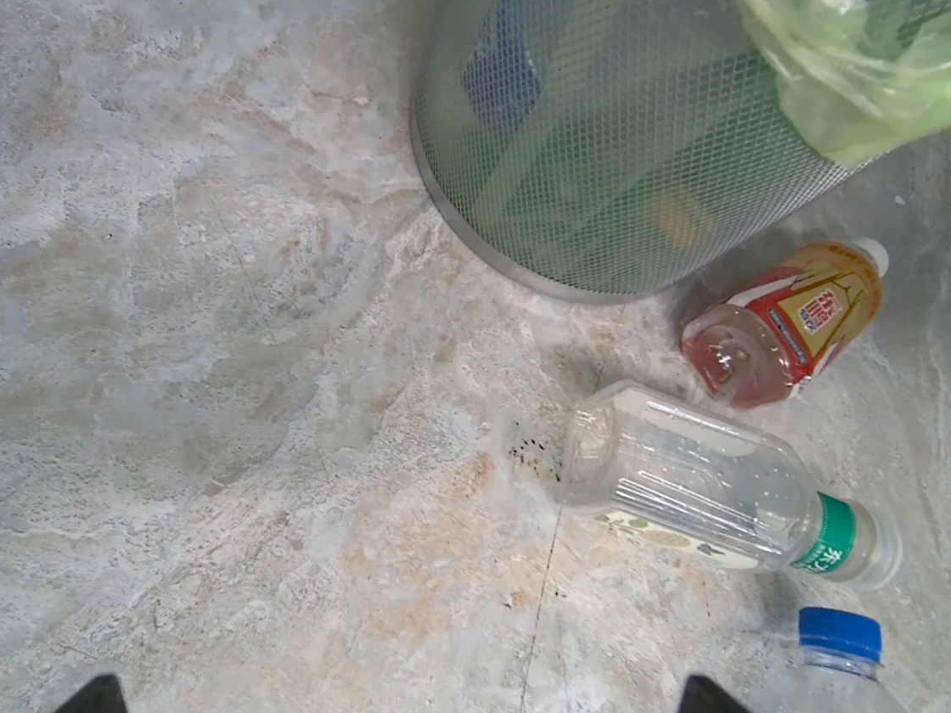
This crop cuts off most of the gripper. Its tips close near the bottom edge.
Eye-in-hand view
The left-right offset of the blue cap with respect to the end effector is 207 millimeters right.
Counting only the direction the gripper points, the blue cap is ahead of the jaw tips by 125 millimeters.
